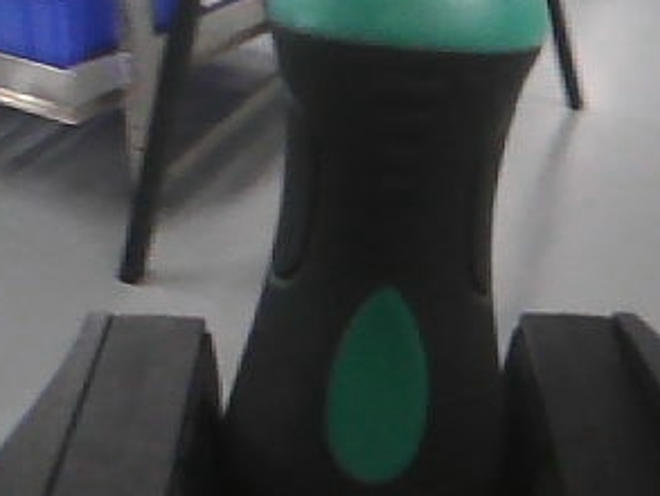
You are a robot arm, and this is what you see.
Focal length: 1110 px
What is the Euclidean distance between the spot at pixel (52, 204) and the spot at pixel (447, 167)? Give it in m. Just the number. 2.14
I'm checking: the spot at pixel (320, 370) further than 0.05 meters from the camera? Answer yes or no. yes
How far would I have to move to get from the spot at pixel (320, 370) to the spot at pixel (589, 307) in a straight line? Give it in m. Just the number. 1.84
